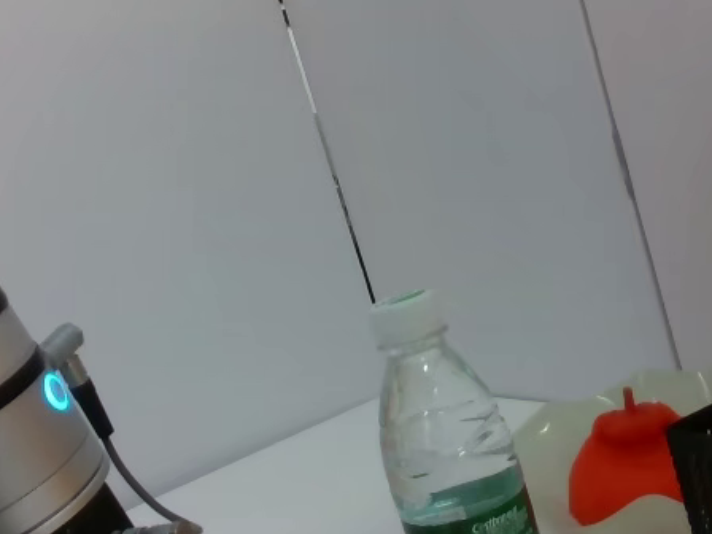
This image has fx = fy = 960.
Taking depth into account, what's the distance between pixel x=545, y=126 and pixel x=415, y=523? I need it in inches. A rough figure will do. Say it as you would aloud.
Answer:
fifteen inches
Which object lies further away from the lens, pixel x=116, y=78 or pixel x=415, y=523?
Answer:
pixel x=116, y=78
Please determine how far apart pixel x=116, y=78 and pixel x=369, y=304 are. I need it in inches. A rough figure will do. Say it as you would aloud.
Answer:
thirteen inches
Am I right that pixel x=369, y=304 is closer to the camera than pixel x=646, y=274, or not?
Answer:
no
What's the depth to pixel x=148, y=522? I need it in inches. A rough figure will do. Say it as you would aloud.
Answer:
thirty-three inches
